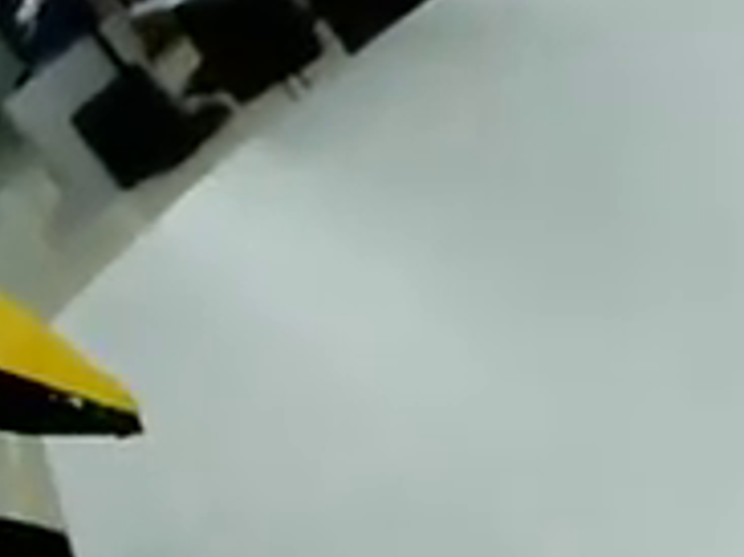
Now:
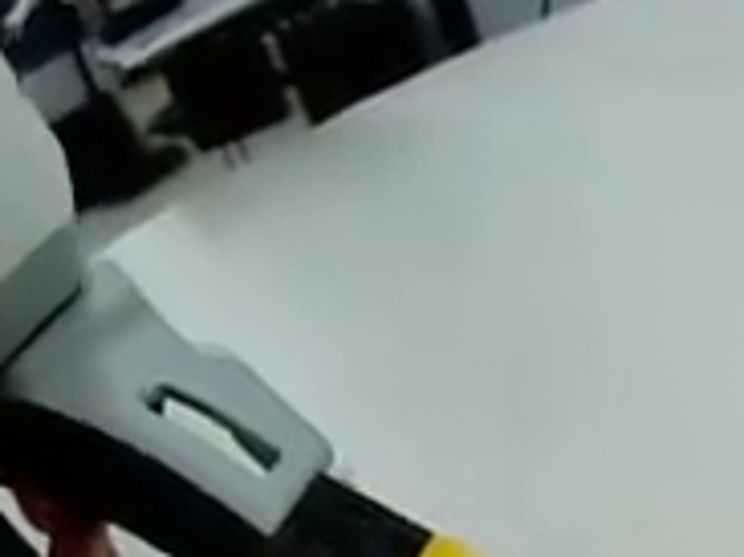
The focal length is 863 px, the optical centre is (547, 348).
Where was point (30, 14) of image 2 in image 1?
[40, 6]
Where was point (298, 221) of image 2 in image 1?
[401, 122]
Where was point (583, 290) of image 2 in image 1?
out of view
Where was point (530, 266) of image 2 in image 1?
[686, 116]
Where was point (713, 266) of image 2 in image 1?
out of view
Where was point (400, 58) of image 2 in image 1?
out of view
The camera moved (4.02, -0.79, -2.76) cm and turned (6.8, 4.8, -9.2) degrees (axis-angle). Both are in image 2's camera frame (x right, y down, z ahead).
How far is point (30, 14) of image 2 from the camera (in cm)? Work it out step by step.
Match in image 1: (40, 6)
Lens distortion: too large to triangulate
Depth ≈ 303.4 cm
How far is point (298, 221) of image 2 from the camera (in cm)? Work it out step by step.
Match in image 1: (401, 122)
Lens distortion: too large to triangulate
Depth ≈ 44.1 cm
